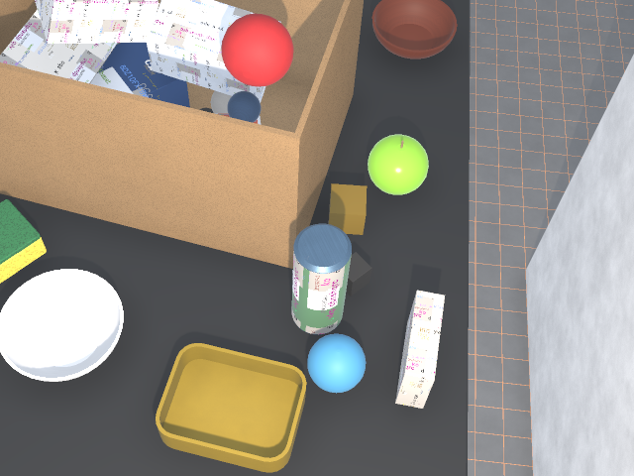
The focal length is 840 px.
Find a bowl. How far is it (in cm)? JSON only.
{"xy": [60, 324], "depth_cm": 84.8}
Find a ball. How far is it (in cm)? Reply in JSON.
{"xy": [336, 363], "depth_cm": 78.3}
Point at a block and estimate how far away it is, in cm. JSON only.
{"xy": [358, 274], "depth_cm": 86.1}
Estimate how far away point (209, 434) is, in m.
0.79
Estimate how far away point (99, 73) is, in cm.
95.2
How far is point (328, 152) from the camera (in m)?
0.93
